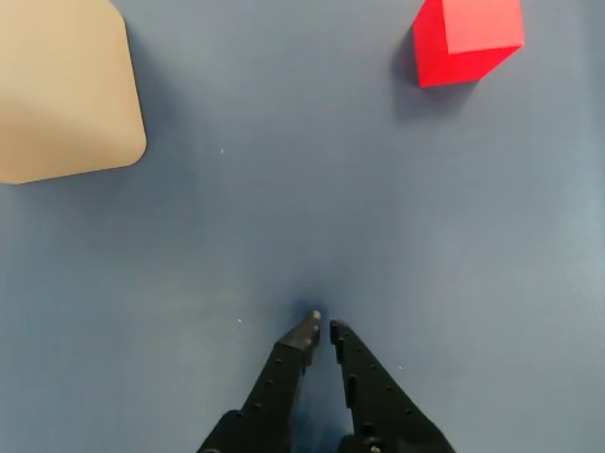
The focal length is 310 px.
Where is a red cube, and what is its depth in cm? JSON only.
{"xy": [468, 27], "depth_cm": 12.4}
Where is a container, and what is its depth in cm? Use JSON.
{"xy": [18, 75], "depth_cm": 9.0}
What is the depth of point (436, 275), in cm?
16.3
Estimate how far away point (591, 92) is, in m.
0.160
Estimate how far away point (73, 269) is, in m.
0.161
